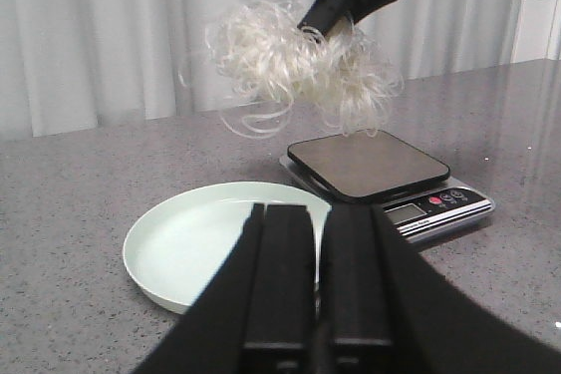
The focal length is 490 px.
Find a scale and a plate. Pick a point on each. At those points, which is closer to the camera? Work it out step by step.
Scale: at (382, 170), depth ≈ 50.6 cm
Plate: at (180, 242), depth ≈ 43.2 cm
Comparison: 43.2 < 50.6
Closer: plate
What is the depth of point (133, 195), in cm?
51.9
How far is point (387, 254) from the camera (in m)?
0.09
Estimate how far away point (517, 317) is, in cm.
35.8
